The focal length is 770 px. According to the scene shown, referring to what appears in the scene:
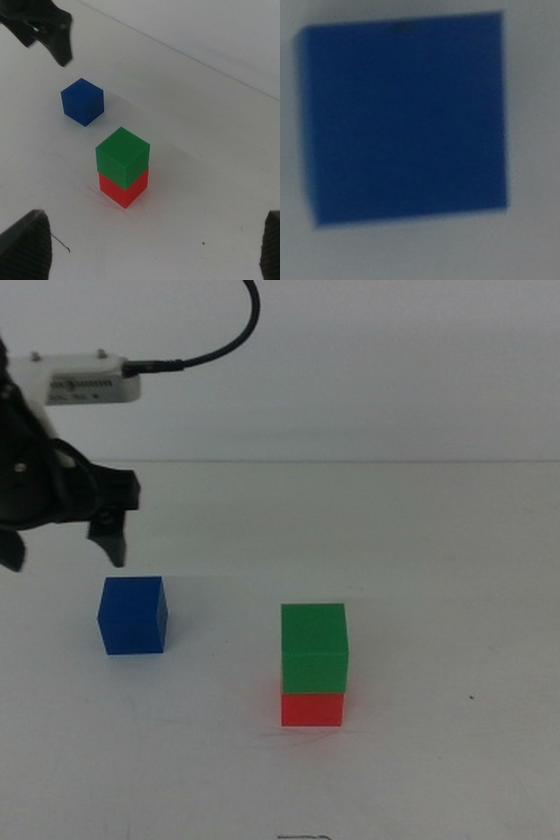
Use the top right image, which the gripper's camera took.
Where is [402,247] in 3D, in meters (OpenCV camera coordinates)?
(-0.005, 0.034, 0.247)

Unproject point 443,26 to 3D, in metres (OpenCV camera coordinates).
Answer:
(0.006, -0.028, 0.195)

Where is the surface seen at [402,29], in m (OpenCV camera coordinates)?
(-0.004, -0.027, 0.192)

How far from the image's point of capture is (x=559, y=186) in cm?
25.6

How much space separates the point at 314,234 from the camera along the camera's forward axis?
9.50 inches

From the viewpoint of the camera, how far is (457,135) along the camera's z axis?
196mm

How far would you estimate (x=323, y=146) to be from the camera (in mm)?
189

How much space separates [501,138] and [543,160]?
58 mm

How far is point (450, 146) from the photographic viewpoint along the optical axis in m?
0.196

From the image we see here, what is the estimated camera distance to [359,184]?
19.2 centimetres

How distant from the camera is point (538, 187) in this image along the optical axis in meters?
0.255

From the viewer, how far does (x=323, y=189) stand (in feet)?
0.622

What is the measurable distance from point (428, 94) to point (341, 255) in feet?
0.243

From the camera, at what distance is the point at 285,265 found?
24.0cm
